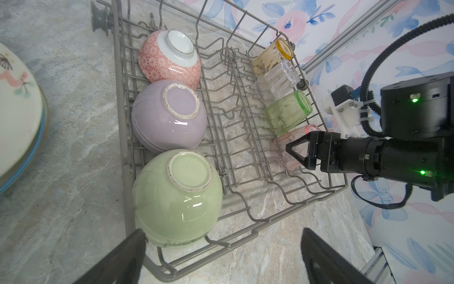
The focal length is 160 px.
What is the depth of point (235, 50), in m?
0.47
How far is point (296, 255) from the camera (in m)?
0.33
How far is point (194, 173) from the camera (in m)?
0.18
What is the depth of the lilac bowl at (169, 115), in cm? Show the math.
True size ≈ 10.3 cm
Edge pixels: (131, 122), (205, 109)
Size in pixels = √((205 - 131)² + (122 - 109)²) = 75 px
Depth = focal length · true size / size in pixels = 160 · 10.3 / 75 = 22.0 cm
